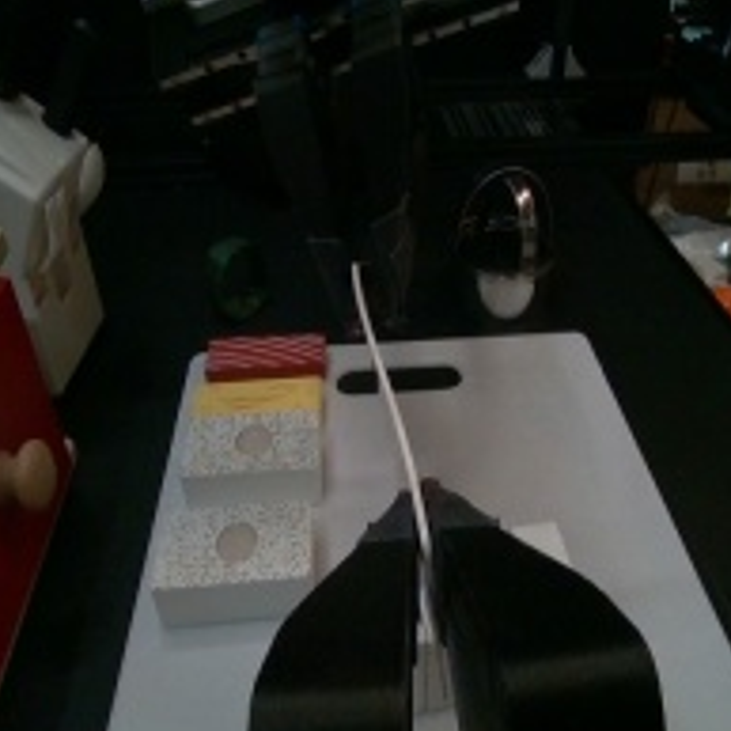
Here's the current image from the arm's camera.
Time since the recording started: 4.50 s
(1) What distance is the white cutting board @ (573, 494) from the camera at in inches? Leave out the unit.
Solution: 13.0
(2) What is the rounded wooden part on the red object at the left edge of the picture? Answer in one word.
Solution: Knob
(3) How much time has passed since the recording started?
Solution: 4.50 s have passed since the recording started.
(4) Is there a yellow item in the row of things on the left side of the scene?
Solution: Yes, there is one.
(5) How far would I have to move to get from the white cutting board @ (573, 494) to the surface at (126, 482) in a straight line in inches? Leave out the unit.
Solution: 10.1
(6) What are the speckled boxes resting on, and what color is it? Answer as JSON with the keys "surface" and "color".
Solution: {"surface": "cutting board", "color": "white"}
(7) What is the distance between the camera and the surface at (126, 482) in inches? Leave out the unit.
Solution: 13.7
